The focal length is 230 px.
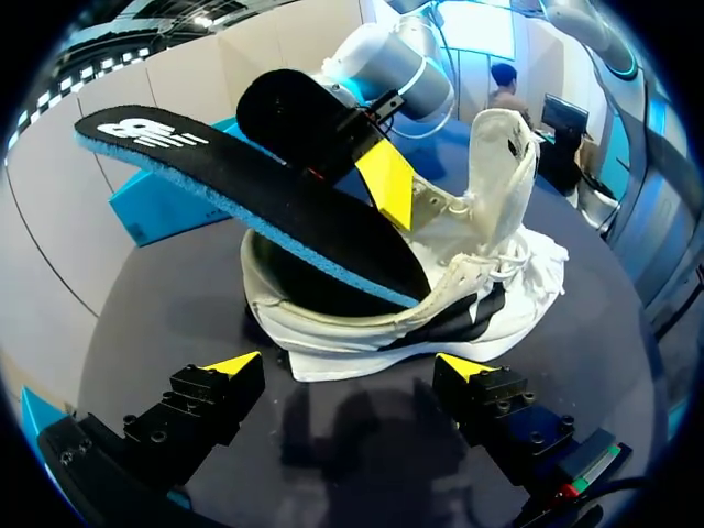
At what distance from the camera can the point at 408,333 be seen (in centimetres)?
13.2

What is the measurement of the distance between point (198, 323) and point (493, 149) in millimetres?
320

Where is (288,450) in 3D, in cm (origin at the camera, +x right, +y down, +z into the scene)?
(-4.8, 14.1, 13.7)

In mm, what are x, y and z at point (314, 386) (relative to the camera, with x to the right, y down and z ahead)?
(-29, 97, 174)

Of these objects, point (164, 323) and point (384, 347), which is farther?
point (164, 323)

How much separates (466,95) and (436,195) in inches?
84.61

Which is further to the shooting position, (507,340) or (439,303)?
(507,340)

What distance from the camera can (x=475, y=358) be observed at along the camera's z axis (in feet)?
0.511

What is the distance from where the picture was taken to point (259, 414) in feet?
0.519

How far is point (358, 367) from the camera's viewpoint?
161 mm

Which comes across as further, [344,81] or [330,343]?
[344,81]

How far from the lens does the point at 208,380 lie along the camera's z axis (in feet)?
0.219

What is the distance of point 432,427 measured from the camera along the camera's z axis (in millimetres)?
139

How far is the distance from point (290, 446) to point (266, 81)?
27.0 cm

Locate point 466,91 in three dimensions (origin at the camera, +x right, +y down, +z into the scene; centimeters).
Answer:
(100.8, -152.9, 137.3)

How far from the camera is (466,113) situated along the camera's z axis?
1538 mm

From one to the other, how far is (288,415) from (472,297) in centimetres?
16.2

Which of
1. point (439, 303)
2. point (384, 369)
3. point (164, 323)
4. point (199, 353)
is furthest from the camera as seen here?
point (164, 323)

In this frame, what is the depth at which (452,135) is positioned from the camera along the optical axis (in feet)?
1.773

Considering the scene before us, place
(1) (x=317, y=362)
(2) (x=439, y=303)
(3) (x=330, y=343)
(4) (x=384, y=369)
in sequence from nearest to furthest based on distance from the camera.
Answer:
(2) (x=439, y=303), (3) (x=330, y=343), (1) (x=317, y=362), (4) (x=384, y=369)

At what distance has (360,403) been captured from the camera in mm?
161

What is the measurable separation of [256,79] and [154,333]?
0.309 metres

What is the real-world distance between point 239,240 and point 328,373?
0.807 feet
